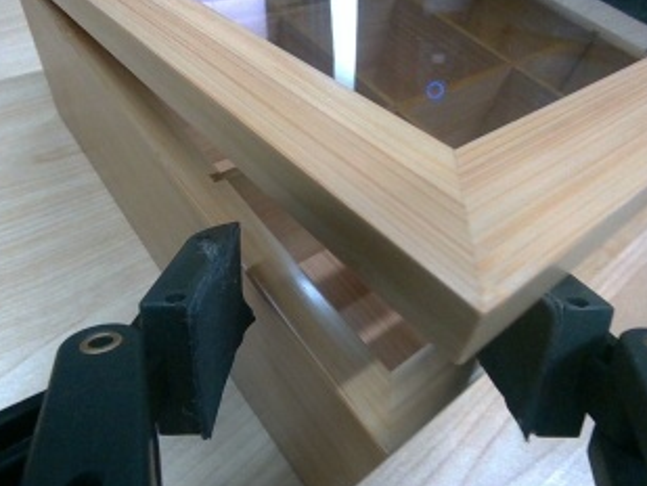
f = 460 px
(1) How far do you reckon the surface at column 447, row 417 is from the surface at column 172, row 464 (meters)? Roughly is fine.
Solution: Roughly 0.10 meters.
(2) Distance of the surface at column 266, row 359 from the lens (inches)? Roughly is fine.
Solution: Roughly 4 inches.
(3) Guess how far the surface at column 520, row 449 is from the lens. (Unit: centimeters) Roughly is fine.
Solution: Roughly 17 centimeters.
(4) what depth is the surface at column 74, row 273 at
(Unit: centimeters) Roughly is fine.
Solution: Roughly 18 centimeters.
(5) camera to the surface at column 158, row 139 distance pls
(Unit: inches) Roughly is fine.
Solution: Roughly 5 inches.
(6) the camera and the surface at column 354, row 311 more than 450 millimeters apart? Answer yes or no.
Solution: No.
